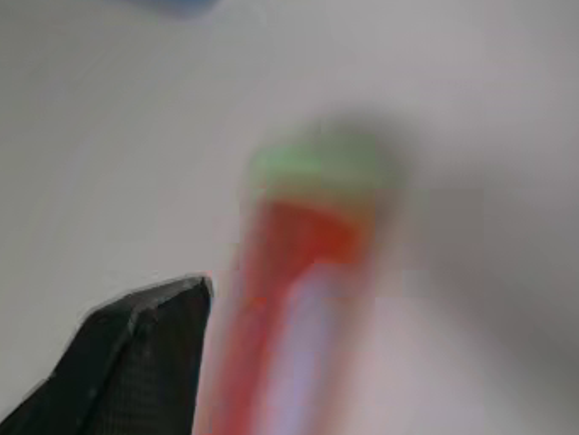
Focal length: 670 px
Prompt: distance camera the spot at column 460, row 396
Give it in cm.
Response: 14.8 centimetres

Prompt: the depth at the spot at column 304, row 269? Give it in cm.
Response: 16.2 centimetres

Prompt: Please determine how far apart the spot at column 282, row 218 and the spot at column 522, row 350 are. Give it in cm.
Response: 6.5 centimetres

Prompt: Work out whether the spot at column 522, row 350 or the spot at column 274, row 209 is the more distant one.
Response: The spot at column 274, row 209

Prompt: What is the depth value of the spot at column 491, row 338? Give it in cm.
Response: 14.8 centimetres

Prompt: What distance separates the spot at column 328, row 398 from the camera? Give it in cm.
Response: 16.1 centimetres

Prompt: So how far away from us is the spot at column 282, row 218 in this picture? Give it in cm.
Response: 16.6 centimetres

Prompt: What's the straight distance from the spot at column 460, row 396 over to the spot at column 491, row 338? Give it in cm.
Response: 1.5 centimetres

